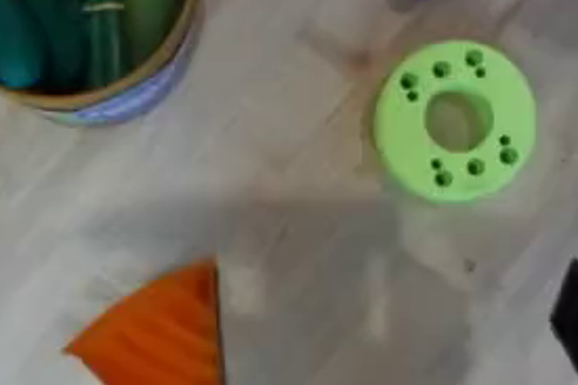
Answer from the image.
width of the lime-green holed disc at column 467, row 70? 8.7 centimeters
